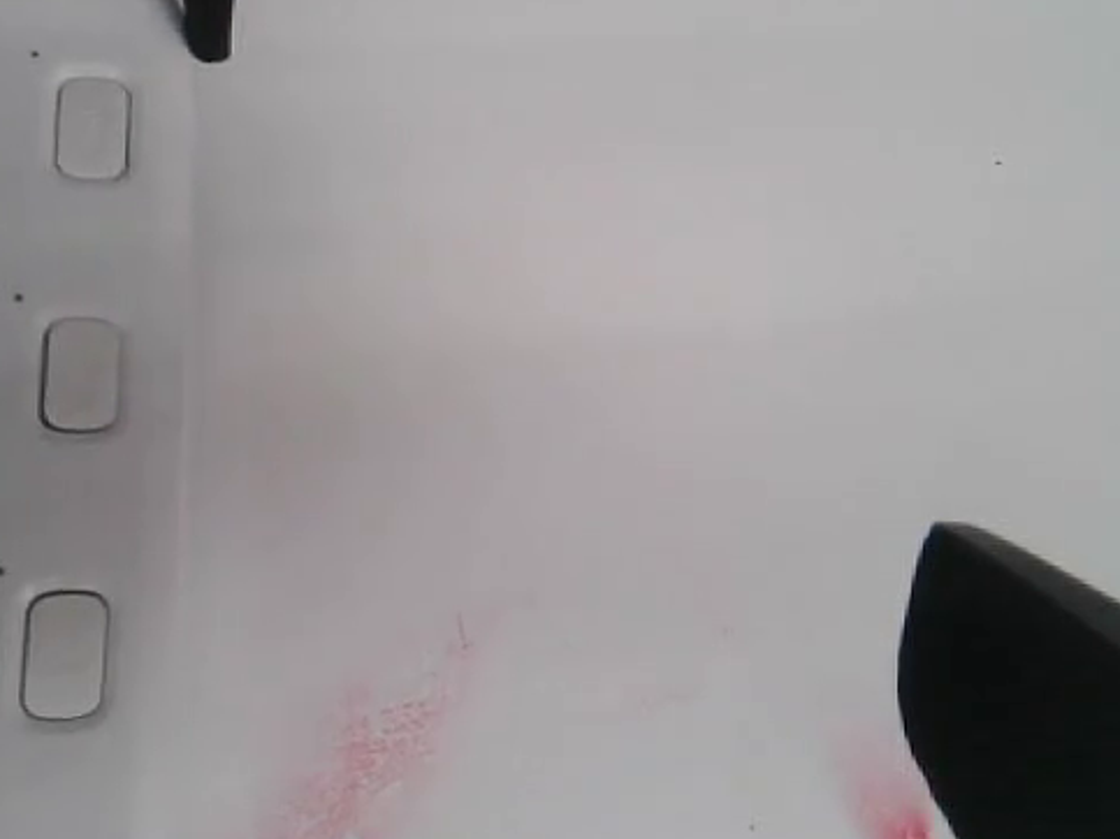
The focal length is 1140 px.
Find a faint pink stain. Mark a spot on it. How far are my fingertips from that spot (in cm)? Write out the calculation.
Where the fingertips would meet: at (447, 660), depth ≈ 12.0 cm
Faint pink stain: at (337, 814), depth ≈ 19.8 cm
Ahead = object depth − fingertip depth = 19.8 − 12.0 = 7.8 cm
Right of the fingertips ≈ -1.8 cm
Down from the fingertips ≈ 4.8 cm
Straight-line distance = √(ahead² + right² + down²) = √(7.8² + (-1.8)² + 4.8²) = 9.3 cm
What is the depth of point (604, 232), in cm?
23.7
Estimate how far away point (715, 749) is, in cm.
21.5
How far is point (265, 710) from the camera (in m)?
0.20
